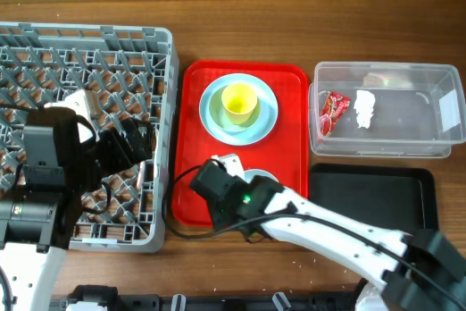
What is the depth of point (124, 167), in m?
0.604
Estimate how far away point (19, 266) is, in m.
0.430
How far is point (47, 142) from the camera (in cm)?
47.0
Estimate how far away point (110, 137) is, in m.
0.589
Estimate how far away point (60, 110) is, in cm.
51.1
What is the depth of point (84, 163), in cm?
55.1
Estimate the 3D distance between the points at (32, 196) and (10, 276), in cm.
8.8
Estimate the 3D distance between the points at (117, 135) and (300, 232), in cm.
29.1
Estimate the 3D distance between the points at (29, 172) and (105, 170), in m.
0.120
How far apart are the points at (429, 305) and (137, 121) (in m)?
0.445
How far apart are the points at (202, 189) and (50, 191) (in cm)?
23.9
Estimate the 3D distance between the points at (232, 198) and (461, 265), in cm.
30.7
